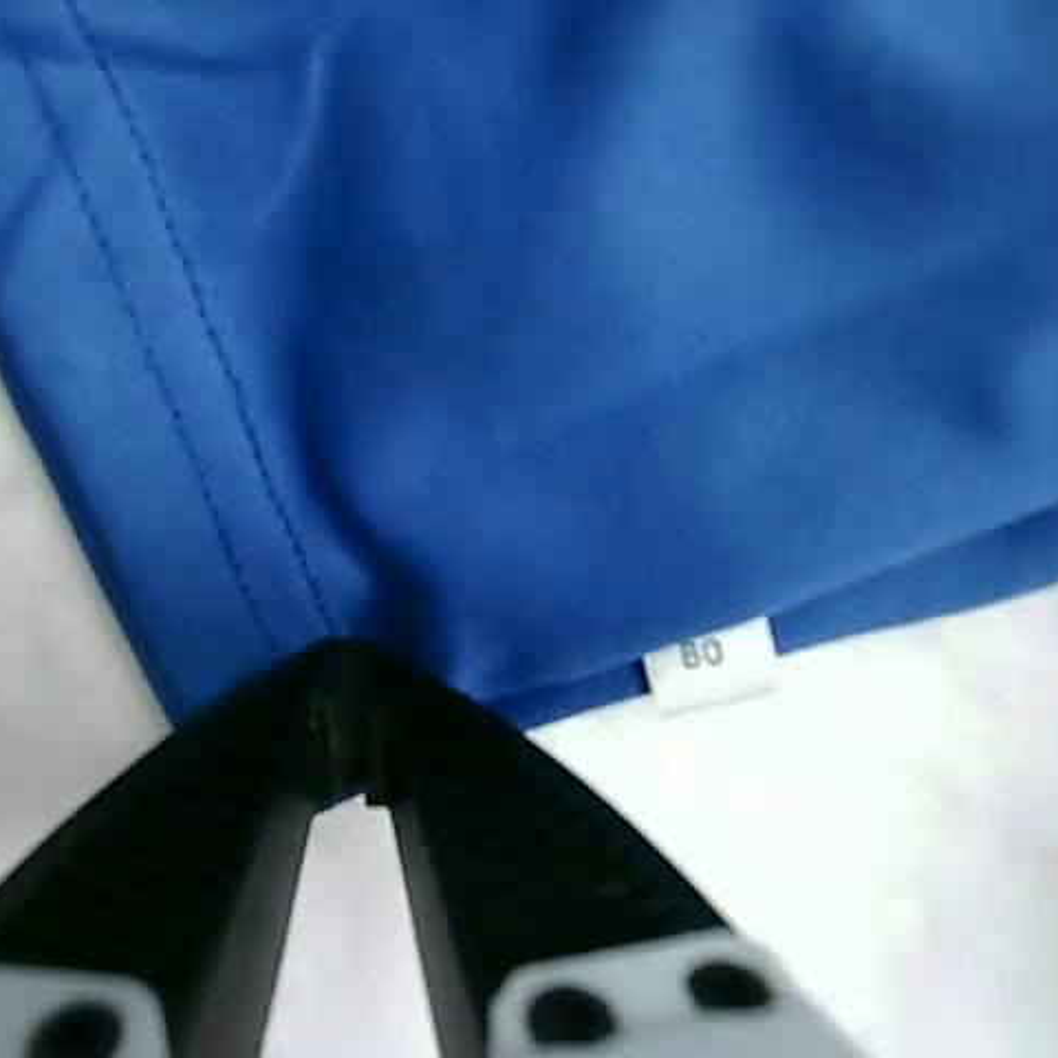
1. From end to end, how long is the small white tag? Measure in m. Answer in JSON.
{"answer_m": 0.015}
